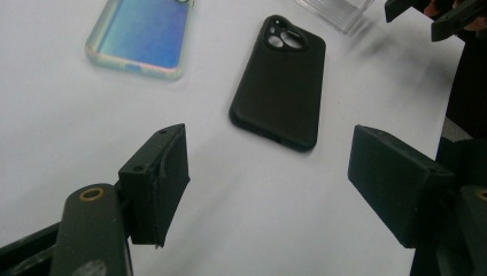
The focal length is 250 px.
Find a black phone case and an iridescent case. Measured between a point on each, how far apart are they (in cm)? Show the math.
Black phone case: at (275, 109), depth ≈ 21.2 cm
Iridescent case: at (136, 43), depth ≈ 21.6 cm
Gap across the image ≈ 13.4 cm
Depth gap = 21.6 − 21.2 = 0.4 cm
Straight-line distance = √(gap across the image² + depth gap²) = √(13.4² + 0.4²) = 13.4 cm
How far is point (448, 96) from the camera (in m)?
0.330
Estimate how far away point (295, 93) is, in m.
0.229
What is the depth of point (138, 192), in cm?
6.8
